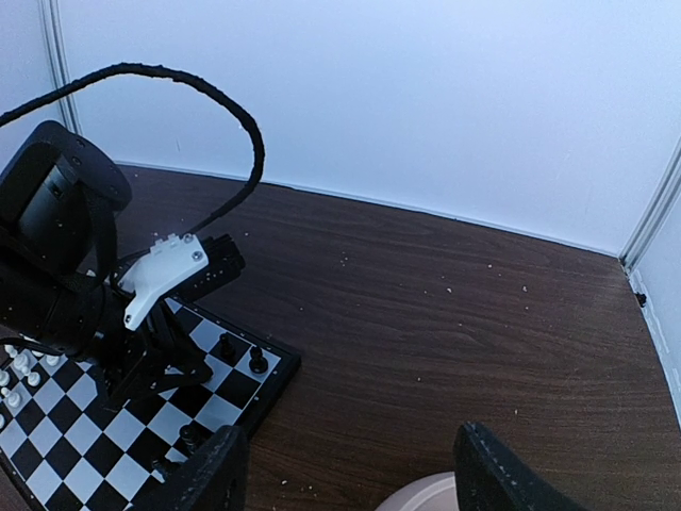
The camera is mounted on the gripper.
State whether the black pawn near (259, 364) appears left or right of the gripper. Left
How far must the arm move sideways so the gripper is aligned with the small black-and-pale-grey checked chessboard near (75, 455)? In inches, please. Left by 9.4 inches
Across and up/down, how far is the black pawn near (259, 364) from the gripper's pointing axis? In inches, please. Left by 3.2 inches and down by 5.2 inches
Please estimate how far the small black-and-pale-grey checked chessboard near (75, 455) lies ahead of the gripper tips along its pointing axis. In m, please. ~0.066 meters
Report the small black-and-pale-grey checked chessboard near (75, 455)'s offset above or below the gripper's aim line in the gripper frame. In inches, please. Down by 6.4 inches
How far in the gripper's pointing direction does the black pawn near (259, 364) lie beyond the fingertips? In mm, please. ~183 millimeters
